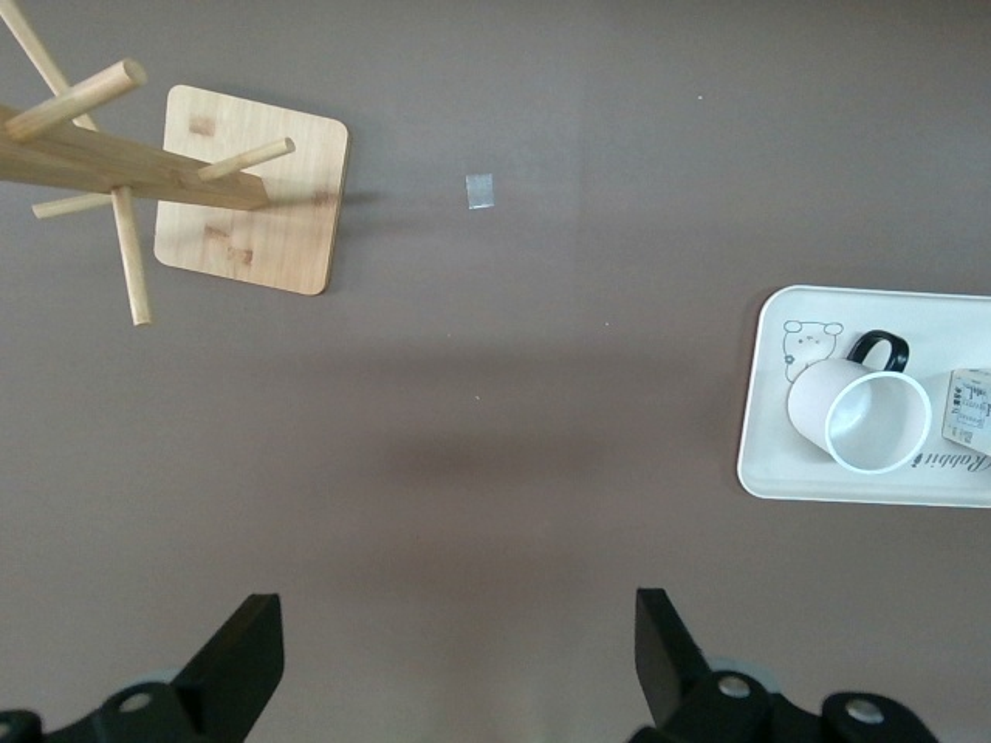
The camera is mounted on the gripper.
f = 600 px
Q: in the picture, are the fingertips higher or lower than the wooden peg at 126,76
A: The fingertips are lower in the picture.
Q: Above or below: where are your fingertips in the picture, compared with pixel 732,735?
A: The fingertips appear above pixel 732,735 in the picture.
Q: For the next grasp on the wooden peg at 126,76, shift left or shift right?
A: That's left.
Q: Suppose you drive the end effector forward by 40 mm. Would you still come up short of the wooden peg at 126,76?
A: yes
